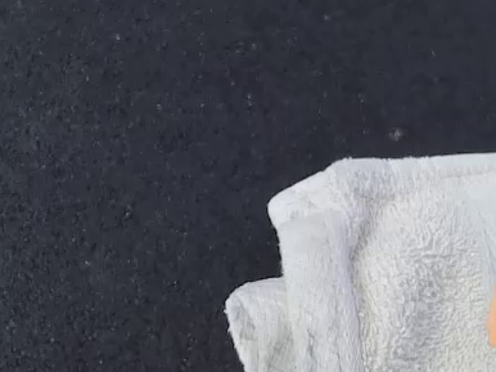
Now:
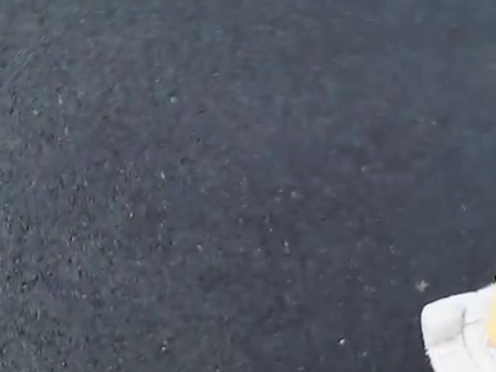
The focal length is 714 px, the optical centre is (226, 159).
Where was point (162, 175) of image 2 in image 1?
[117, 37]
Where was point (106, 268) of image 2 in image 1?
[63, 134]
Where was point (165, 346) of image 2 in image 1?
[128, 212]
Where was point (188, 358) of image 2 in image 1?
[153, 222]
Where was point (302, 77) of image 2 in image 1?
out of view
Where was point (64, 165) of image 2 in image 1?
[17, 37]
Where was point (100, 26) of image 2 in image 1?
out of view
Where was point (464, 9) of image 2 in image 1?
out of view
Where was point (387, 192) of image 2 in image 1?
[351, 40]
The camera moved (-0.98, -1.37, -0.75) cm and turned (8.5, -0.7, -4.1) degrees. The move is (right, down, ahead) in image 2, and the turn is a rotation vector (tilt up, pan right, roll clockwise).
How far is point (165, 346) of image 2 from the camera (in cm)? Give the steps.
In image 1: (128, 212)
Lens distortion: too large to triangulate
Depth ≈ 21.7 cm
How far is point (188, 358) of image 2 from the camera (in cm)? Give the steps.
In image 1: (153, 222)
Lens distortion: too large to triangulate
Depth ≈ 21.6 cm
